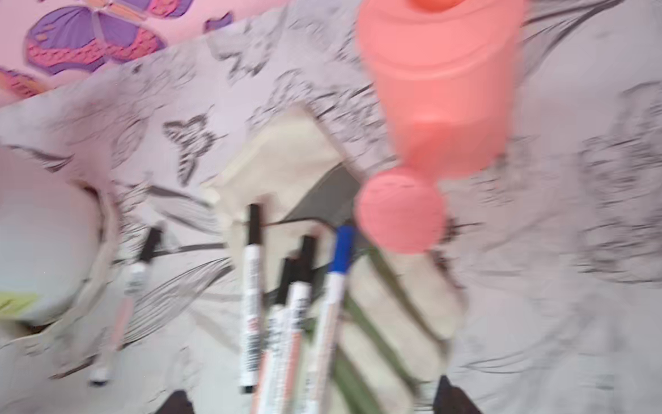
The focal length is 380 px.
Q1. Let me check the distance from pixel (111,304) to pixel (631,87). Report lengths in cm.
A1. 47.0cm

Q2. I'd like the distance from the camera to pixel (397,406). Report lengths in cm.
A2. 24.7cm

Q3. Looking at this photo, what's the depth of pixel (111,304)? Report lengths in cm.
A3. 36.4cm

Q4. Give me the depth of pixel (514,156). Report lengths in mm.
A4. 295mm

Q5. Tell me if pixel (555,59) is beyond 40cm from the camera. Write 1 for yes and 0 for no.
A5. 0

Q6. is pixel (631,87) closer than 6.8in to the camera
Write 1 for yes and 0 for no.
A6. 0

